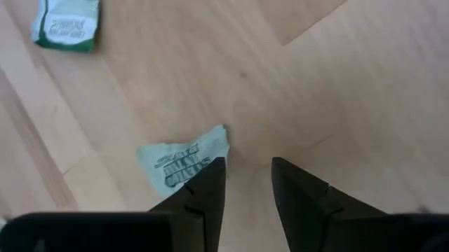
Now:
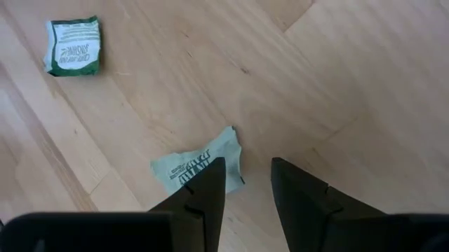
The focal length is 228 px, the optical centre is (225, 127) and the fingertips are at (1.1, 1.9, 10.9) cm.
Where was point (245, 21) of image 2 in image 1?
[250, 28]
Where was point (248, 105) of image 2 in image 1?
[240, 107]
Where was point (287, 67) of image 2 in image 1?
[282, 78]
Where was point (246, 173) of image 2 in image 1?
[232, 170]
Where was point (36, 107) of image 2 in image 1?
[13, 76]
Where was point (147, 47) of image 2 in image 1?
[148, 35]
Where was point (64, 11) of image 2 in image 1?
out of view
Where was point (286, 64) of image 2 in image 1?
[282, 75]
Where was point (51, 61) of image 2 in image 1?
[39, 30]
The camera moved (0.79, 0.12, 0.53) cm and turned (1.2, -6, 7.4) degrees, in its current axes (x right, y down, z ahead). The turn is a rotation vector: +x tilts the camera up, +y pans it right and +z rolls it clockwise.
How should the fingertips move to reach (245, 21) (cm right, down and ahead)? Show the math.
Match in image 1: (250, 28)
Lens distortion: small
With the camera's turn undone = (250, 28) rotated by (-1.2, 6, -7.4) degrees = (261, 28)
Disparity in x = 261 − 245 = 16 px
Pixels from centre = 261 − 225 = 36 px
Depth = (focal length × move right − pixels from centre × move ahead) ÷ disparity = (228 × 0.79 − 36 × 0.53) ÷ 16 = (180.12 − 19.08) ÷ 16 = 161.04 ÷ 16 = 10.1 cm
Right of the camera = (x − centre x) × depth ÷ focal length = (245 − 225) × 10.1 ÷ 228 = 0.9 cm
Down from the camera = (y − centre y) × depth ÷ focal length = (21 − 127) × 10.1 ÷ 228 = -4.7 cm
From the fingertips = (right, down, depth) − fingertips = (0.9, -4.7, 10.1) − (1.1, 1.9, 10.9) = (-0.2, -6.6, -0.8) cm
Between the fingers? no
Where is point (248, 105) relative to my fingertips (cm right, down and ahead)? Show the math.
Match in image 1: (240, 107)
Lens distortion: small
With the camera's turn undone = (240, 107) rotated by (-1.2, 6, -7.4) degrees = (262, 108)
Disparity in x = 262 − 248 = 14 px
Pixels from centre = 262 − 225 = 37 px
Depth = (focal length × move right − pixels from centre × move ahead) ÷ disparity = (228 × 0.79 − 37 × 0.53) ÷ 14 = (180.12 − 19.61) ÷ 14 = 160.51 ÷ 14 = 11.5 cm
Right of the camera = (x − centre x) × depth ÷ focal length = (248 − 225) × 11.5 ÷ 228 = 1.2 cm
Down from the camera = (y − centre y) × depth ÷ focal length = (105 − 127) × 11.5 ÷ 228 = -1.1 cm
From the fingertips = (right, down, depth) − fingertips = (1.2, -1.1, 11.5) − (1.1, 1.9, 10.9) = (0.1, -3.0, 0.6) cm
Between the fingers? no
